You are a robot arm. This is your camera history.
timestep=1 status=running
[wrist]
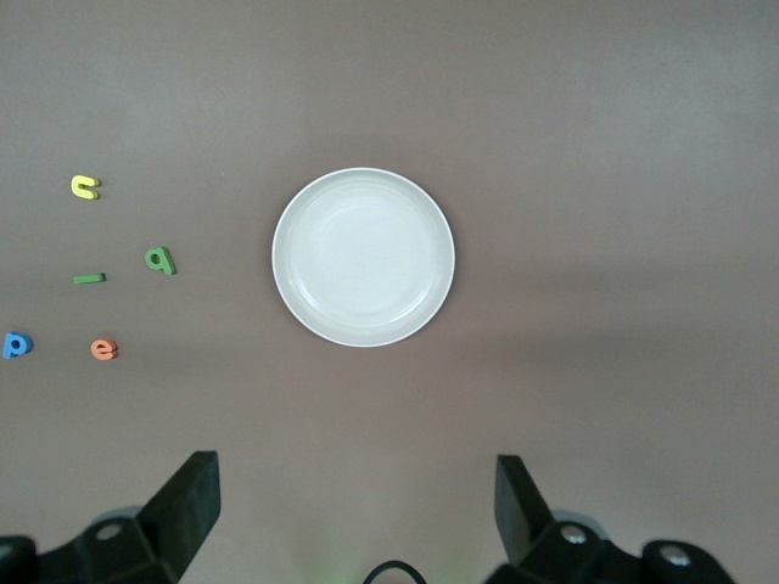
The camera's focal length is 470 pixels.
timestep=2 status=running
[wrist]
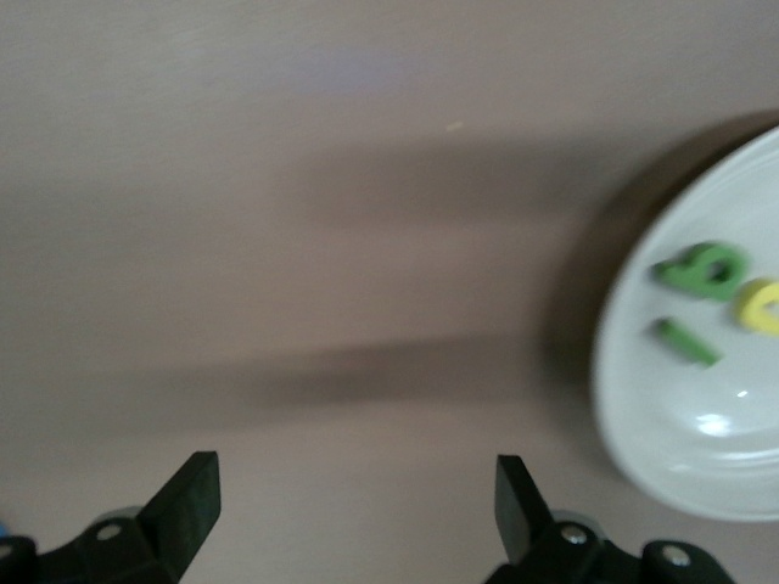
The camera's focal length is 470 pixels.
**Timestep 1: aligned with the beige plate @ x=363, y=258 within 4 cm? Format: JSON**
{"estimate": false}

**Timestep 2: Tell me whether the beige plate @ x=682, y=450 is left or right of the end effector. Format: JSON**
{"estimate": "right"}

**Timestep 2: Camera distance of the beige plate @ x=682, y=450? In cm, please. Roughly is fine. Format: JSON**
{"estimate_cm": 24}

